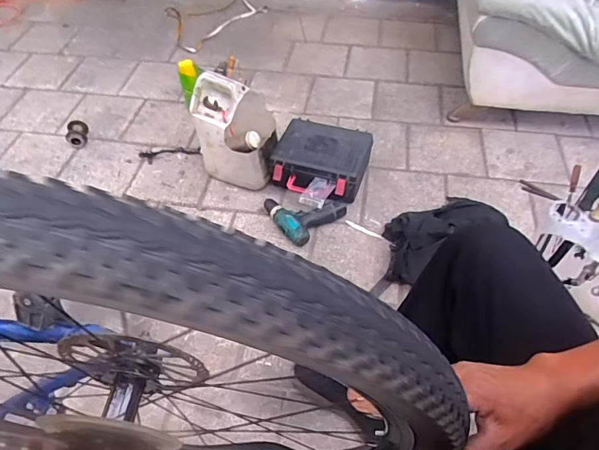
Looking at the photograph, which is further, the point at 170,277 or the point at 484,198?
the point at 484,198

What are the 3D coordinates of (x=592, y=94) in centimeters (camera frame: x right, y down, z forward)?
(89.5, -39.6, 131.9)

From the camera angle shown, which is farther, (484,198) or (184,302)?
(484,198)

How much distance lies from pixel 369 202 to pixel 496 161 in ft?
1.509

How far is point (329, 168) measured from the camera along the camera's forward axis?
1240mm

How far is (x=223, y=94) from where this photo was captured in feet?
3.934

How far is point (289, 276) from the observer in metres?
0.210

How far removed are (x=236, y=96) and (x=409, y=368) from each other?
1055mm

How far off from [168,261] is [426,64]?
1788 mm

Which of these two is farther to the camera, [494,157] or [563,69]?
[494,157]

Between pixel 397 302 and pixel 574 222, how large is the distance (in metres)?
0.437

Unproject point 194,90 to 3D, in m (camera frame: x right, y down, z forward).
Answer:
(-0.292, -0.375, 1.203)

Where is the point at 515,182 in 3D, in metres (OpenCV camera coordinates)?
(0.660, -0.128, 1.322)

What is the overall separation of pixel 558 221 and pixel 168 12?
1.877 m

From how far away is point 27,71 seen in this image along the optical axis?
174.8cm

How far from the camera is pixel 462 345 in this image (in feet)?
2.158

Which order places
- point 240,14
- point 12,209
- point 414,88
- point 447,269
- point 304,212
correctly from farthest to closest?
1. point 240,14
2. point 414,88
3. point 304,212
4. point 447,269
5. point 12,209

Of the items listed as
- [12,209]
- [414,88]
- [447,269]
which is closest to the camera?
[12,209]

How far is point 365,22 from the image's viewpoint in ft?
6.452

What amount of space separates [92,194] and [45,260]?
0.038 meters

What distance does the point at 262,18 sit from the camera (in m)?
1.994

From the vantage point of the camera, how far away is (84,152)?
1.471 meters

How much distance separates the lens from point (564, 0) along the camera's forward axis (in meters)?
1.231
